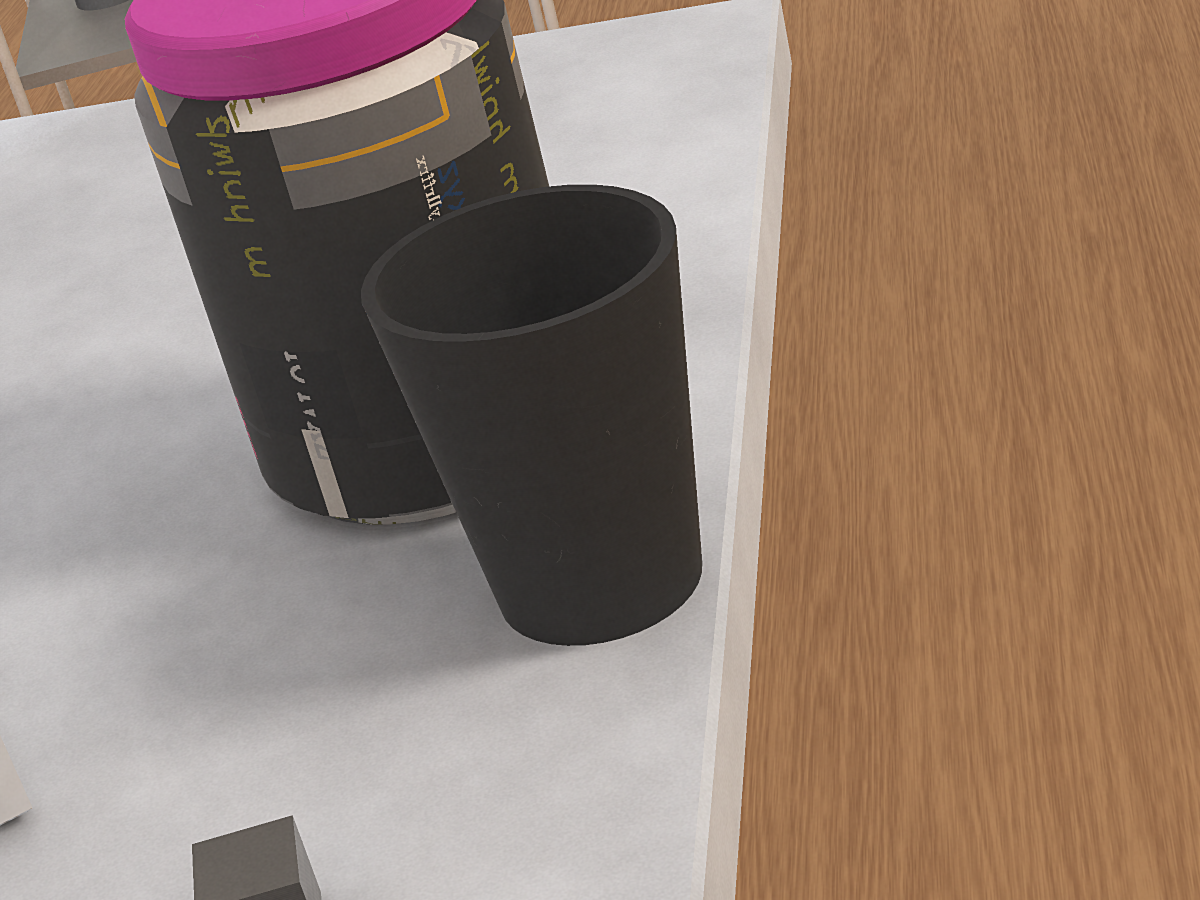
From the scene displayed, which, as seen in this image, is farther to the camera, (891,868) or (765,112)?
(891,868)

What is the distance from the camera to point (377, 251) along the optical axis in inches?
19.62

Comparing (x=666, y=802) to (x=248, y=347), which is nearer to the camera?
(x=666, y=802)

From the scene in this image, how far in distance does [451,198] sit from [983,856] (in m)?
1.072

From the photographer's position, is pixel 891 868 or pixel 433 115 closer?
pixel 433 115

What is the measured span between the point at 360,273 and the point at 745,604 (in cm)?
11.6

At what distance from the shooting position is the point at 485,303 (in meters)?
0.494

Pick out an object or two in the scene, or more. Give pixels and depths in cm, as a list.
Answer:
- cup (553, 400): 44.3 cm

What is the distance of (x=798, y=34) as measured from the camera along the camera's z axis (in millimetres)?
2764

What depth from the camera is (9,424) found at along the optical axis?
2.073ft

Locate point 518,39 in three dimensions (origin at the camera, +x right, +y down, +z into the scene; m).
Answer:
(-0.029, -0.148, 0.806)

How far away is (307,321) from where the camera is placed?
50.8 cm

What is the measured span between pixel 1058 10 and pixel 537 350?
2344 millimetres

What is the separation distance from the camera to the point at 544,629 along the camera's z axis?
1.591 ft

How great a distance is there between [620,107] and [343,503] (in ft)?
0.798

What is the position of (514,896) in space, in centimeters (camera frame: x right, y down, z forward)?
(-1.6, 8.4, 42.1)

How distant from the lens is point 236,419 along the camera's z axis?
60.6cm

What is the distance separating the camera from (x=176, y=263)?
2.303 ft
